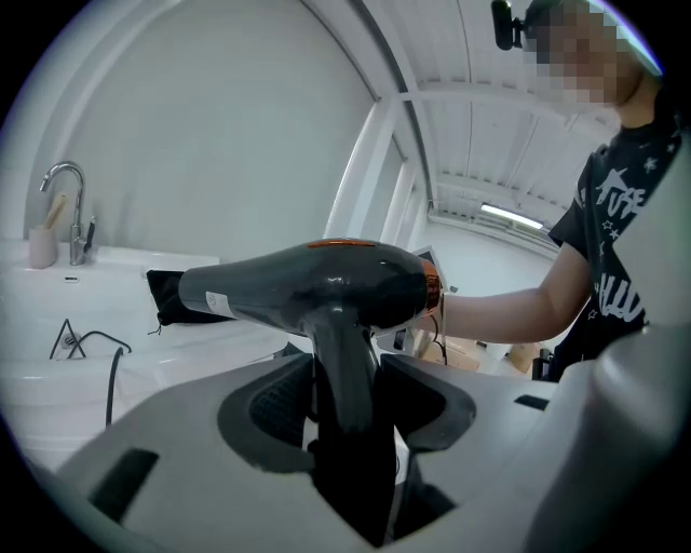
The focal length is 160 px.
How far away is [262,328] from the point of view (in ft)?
1.043

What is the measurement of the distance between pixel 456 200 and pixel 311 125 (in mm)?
3590

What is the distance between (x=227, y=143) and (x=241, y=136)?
0.078 m

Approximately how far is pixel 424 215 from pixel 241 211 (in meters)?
3.929

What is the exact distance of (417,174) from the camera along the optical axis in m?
2.354

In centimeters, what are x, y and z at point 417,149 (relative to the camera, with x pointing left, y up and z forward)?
(-101.7, 178.6, 186.9)

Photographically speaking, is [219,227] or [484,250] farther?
[484,250]

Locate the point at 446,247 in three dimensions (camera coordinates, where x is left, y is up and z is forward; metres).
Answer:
(-2.665, 0.722, 3.884)

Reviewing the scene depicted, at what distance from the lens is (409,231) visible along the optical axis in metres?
2.795

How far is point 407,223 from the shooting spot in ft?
9.111

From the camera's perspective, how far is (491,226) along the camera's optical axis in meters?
3.141

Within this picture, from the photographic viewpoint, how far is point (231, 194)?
2.061 feet

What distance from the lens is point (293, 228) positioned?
1.002m

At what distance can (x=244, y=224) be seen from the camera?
0.734 metres

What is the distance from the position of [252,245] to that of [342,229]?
2.272ft

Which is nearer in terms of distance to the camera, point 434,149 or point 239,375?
point 239,375

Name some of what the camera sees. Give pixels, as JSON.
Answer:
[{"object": "bag", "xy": [173, 295]}, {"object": "barrel", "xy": [308, 284]}]

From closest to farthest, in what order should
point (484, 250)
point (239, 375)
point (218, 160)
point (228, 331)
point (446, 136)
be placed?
point (239, 375), point (228, 331), point (218, 160), point (446, 136), point (484, 250)
